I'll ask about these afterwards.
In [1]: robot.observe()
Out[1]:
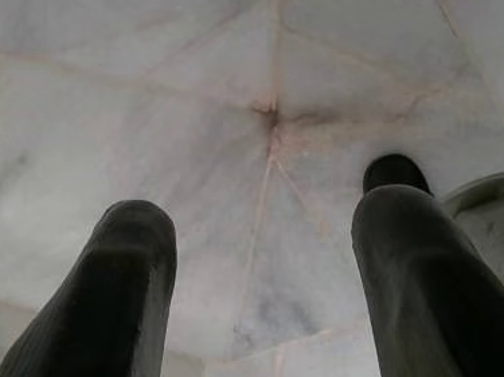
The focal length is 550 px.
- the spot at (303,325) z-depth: 65 cm
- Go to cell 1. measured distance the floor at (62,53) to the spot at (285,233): 35 cm
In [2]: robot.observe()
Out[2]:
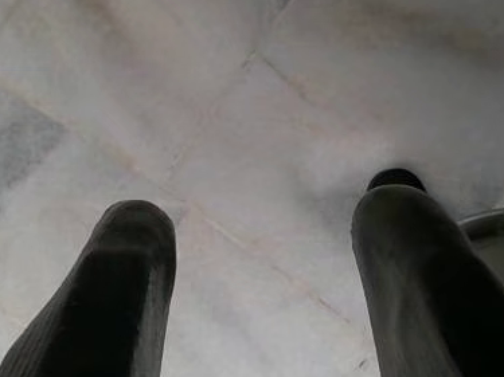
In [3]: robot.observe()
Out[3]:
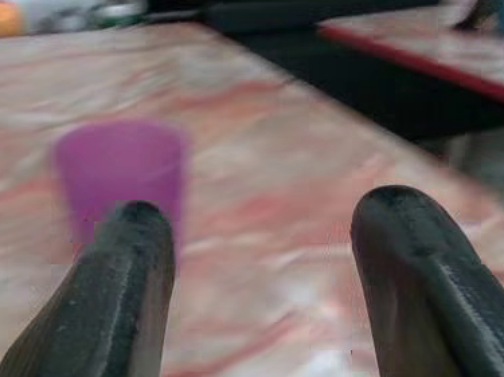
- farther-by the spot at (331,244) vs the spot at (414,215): 27 cm
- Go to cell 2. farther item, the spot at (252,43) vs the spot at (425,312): The spot at (252,43)
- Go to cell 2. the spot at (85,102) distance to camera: 65 cm
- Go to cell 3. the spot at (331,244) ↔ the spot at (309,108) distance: 25 cm
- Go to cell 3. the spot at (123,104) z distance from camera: 58 cm
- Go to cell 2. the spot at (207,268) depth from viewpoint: 65 cm
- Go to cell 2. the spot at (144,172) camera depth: 65 cm
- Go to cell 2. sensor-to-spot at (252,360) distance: 66 cm
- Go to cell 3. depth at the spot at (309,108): 57 cm
